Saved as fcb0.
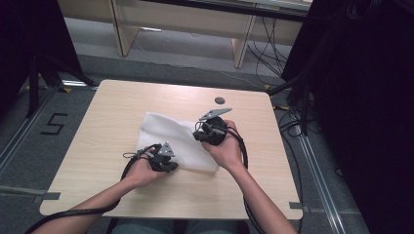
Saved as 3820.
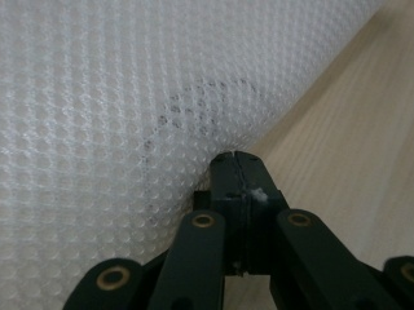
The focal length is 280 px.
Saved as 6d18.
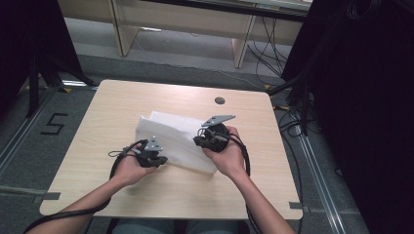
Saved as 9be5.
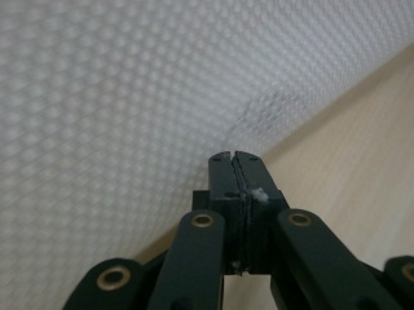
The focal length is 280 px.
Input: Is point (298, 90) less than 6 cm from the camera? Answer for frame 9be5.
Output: No
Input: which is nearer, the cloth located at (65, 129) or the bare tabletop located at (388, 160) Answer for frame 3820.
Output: The cloth
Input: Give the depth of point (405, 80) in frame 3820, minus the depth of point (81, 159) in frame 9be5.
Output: 5.4 cm
